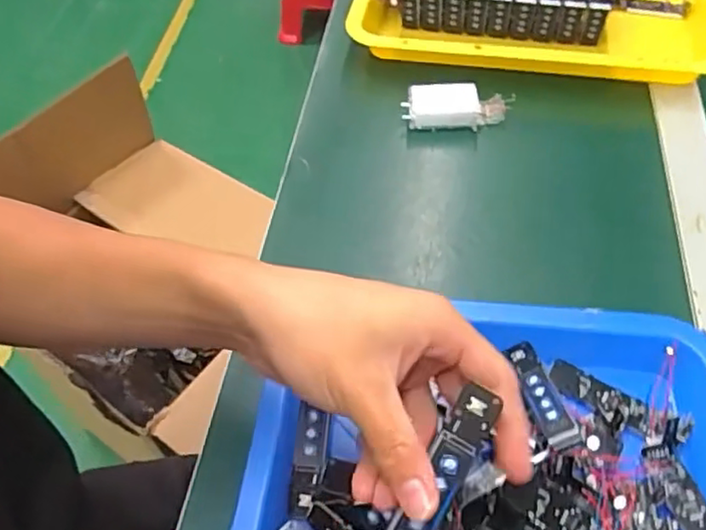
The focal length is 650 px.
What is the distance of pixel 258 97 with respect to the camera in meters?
2.175

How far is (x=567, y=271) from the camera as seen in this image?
1.493 ft

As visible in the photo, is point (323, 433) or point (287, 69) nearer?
point (323, 433)

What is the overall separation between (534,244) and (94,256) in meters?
0.297

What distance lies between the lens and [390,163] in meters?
0.526

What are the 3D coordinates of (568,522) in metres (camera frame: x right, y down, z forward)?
(0.107, 0.128, 0.323)

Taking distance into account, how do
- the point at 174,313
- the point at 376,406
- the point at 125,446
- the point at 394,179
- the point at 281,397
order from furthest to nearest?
the point at 125,446, the point at 394,179, the point at 281,397, the point at 174,313, the point at 376,406

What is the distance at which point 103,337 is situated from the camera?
339mm

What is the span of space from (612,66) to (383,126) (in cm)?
19.8

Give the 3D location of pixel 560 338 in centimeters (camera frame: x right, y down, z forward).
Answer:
(12.6, 4.5, 39.4)

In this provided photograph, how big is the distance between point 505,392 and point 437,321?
4.3 cm

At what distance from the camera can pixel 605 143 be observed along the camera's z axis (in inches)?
20.83

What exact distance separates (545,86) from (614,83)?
5.8 cm

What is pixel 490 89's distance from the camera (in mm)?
574

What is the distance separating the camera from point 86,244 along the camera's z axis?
0.332m

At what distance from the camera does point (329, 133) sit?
549 millimetres

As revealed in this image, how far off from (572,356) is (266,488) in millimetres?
200

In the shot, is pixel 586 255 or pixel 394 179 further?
pixel 394 179

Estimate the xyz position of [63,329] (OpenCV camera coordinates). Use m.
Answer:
(-0.154, 0.034, 0.345)

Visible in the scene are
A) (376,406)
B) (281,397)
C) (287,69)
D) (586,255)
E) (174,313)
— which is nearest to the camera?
(376,406)

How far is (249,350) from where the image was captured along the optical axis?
0.299 metres

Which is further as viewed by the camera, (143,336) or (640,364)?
(640,364)

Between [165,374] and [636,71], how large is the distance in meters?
0.838
